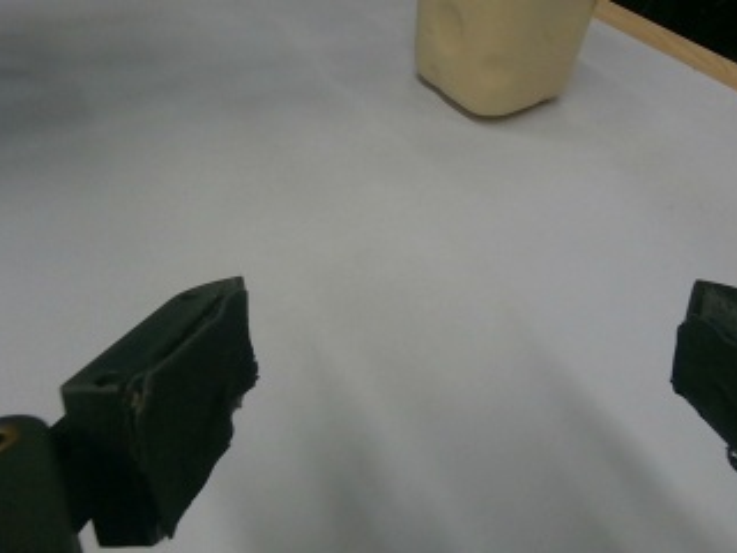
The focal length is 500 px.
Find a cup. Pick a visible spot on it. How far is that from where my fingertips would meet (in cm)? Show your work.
Where the fingertips would meet: pixel (451, 305), depth ≈ 11.2 cm
Cup: pixel (500, 54), depth ≈ 27.1 cm
Ahead = object depth - fingertip depth = 27.1 - 11.2 = 15.9 cm
Right of the fingertips ≈ 4.0 cm
Down from the fingertips ≈ -12.7 cm
Straight-line distance = sqrt(ahead^2 + right^2 + down^2) = sqrt(15.9^2 + 4.0^2 + (-12.7)^2) = 20.7 cm
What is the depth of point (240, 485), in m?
0.159
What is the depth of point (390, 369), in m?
0.190
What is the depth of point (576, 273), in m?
0.232
